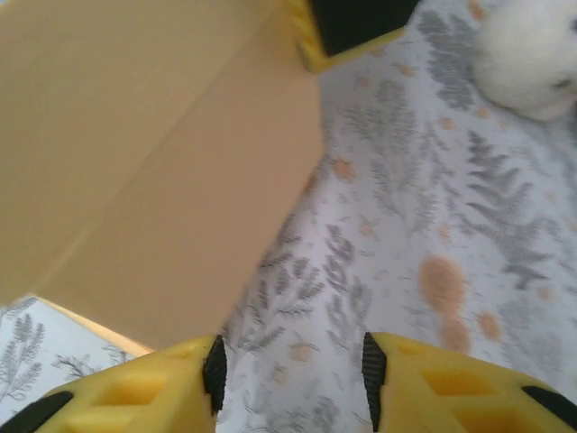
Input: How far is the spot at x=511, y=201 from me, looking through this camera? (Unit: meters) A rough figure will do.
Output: Around 0.34 m.
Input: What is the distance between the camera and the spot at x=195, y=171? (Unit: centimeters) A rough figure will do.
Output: The depth is 12 cm.
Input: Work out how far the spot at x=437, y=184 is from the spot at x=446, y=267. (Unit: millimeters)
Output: My estimate is 72 mm.
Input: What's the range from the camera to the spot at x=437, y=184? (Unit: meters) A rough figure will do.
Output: 0.30 m from the camera.
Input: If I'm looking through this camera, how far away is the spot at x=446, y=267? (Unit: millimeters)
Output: It's about 284 mm away.
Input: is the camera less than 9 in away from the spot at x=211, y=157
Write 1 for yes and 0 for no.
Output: 1
